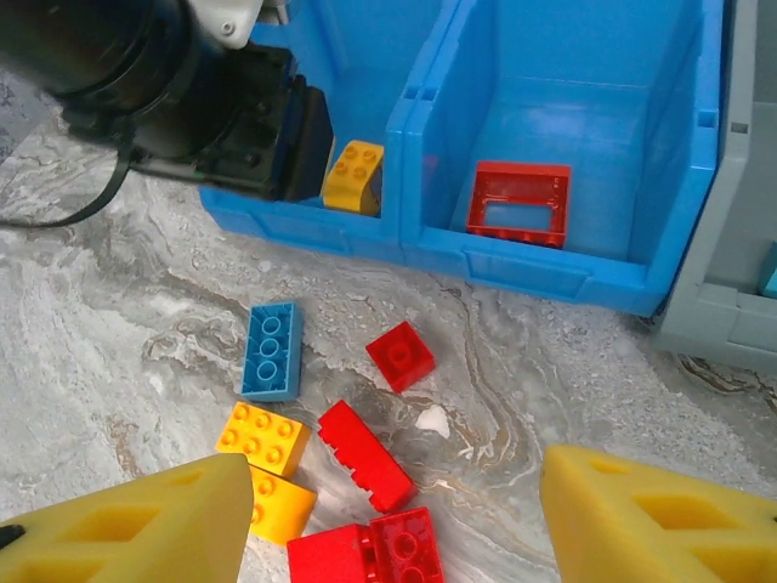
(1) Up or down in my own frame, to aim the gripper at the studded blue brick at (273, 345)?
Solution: down
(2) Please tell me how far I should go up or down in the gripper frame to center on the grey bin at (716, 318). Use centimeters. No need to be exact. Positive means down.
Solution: 4
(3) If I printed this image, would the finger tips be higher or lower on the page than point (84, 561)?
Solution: higher
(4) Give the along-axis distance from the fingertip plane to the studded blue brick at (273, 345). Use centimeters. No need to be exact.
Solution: 20
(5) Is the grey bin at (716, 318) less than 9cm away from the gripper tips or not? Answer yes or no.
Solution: no
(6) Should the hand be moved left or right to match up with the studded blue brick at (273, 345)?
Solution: left
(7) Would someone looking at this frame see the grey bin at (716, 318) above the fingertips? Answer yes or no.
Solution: yes
